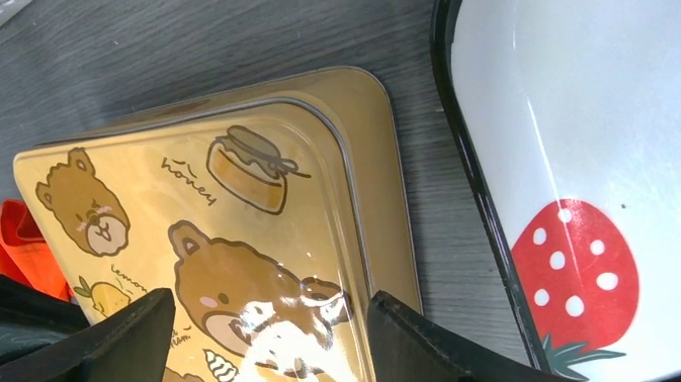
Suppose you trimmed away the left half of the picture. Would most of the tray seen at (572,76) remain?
yes

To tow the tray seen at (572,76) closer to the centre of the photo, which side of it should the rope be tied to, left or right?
left

